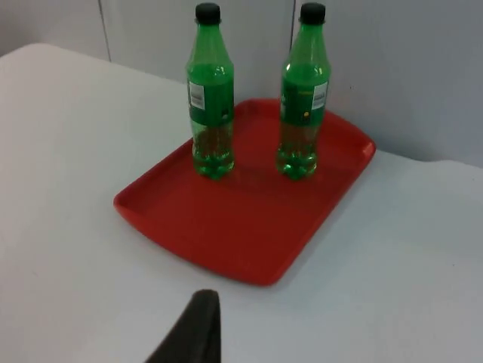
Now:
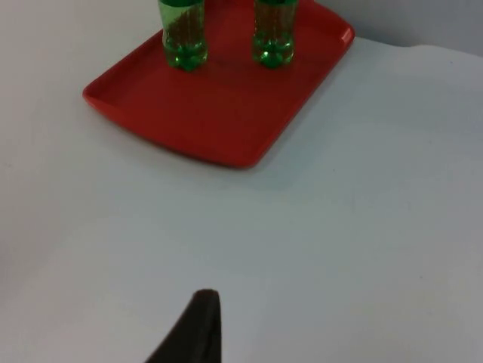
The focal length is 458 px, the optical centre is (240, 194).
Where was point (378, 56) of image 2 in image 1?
[399, 170]
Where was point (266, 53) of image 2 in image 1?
[289, 166]
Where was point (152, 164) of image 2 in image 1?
[174, 277]
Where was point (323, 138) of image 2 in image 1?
[345, 255]
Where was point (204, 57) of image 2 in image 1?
[231, 167]
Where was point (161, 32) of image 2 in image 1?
[191, 141]
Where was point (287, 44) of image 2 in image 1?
[310, 158]
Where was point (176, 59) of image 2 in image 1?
[204, 168]
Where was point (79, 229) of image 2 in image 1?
[98, 347]
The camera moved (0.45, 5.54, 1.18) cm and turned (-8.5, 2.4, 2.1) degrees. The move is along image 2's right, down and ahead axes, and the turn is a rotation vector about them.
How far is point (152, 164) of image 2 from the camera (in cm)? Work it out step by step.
Match in image 1: (174, 277)
Lens distortion: small
Corrected for the turn = (174, 277) rotated by (8.5, -2.4, -2.1) degrees = (157, 211)
Shift in y = 211 - 164 = 47 px
Pixels from centre = 211 - 194 = 17 px
Depth = (focal length * move down - pixels from centre * move ahead) / shift = (458 * 5.54 - 17 * 1.18) / 47 = (2537.32 - 20.06) / 47 = 2517.26 / 47 = 53.6 cm
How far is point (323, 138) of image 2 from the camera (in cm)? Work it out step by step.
Match in image 1: (345, 255)
Lens distortion: small
Corrected for the turn = (345, 255) rotated by (8.5, -2.4, -2.1) degrees = (325, 183)
Shift in y = 183 - 138 = 45 px
Pixels from centre = 183 - 194 = -11 px
Depth = (focal length * move down - pixels from centre * move ahead) / shift = (458 * 5.54 - (-11) * 1.18) / 45 = (2537.32 - (-12.98)) / 45 = 2550.3 / 45 = 56.7 cm
